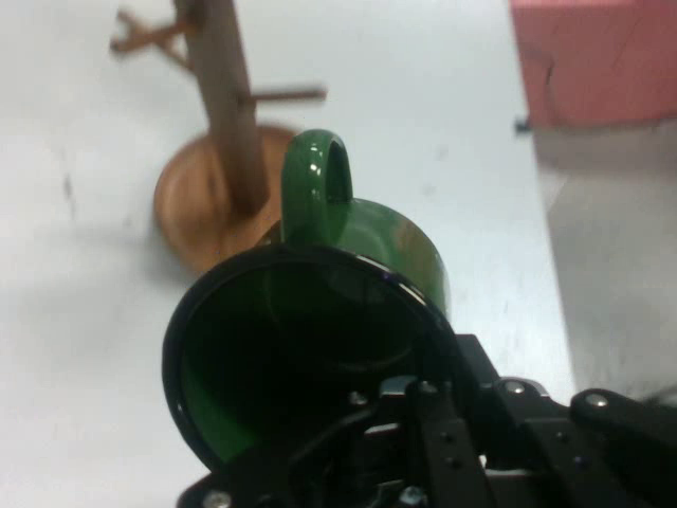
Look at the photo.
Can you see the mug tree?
yes
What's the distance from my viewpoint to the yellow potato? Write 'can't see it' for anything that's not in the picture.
can't see it
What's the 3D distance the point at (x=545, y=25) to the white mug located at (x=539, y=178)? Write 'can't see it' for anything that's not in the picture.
can't see it
